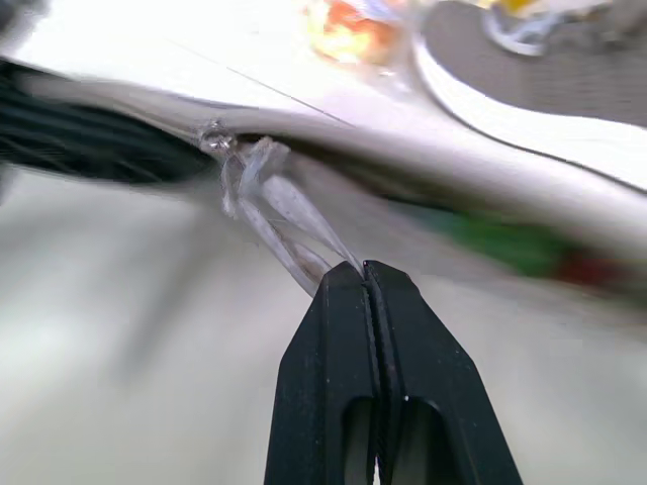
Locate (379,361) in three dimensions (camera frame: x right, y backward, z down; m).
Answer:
(0.010, -0.064, 0.019)

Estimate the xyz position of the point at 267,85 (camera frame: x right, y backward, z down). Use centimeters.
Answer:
(-4.2, -32.3, -12.7)

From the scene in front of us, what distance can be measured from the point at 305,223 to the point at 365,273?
24 mm

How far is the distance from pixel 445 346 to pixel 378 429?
0.057ft

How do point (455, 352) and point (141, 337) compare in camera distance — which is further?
point (141, 337)

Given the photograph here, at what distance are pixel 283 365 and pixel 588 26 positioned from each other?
322 millimetres

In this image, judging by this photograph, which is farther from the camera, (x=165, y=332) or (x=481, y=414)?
(x=165, y=332)

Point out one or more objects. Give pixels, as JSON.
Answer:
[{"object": "green highlighter", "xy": [495, 244]}, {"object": "red marker", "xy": [581, 267]}]

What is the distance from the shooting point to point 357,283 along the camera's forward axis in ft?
0.27

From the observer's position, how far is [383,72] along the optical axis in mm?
349

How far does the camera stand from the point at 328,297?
0.243 feet

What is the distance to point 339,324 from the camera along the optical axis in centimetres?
6.8

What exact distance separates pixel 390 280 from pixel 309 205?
3.5cm

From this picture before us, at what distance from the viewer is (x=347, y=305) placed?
0.238ft

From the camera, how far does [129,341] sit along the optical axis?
0.17 meters

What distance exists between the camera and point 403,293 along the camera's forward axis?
0.08 m

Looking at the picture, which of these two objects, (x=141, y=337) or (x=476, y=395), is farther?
(x=141, y=337)

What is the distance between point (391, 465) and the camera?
0.207 ft
